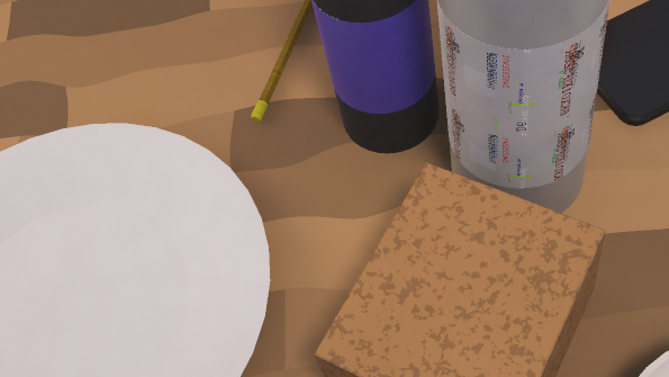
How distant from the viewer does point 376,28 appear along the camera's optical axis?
0.433m

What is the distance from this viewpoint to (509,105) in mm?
395

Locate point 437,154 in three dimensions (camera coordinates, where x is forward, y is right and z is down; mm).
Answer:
(520, 61, -20)

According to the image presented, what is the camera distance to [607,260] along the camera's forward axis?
0.467 m

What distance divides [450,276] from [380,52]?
0.122 m

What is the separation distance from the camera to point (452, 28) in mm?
376

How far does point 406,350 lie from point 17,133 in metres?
0.321

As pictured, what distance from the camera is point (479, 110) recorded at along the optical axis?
409mm

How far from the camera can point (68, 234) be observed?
0.526 meters

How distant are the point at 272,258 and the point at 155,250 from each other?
68mm

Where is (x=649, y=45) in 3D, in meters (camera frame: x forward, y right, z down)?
(0.527, 0.193, -0.087)

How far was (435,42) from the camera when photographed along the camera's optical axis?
0.566m

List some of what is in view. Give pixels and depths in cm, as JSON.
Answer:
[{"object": "pencil", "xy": [281, 61], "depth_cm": 56.8}, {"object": "plate", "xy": [73, 293], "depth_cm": 50.5}, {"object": "box", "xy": [462, 312], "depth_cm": 39.6}]

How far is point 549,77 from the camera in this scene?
37.7 cm
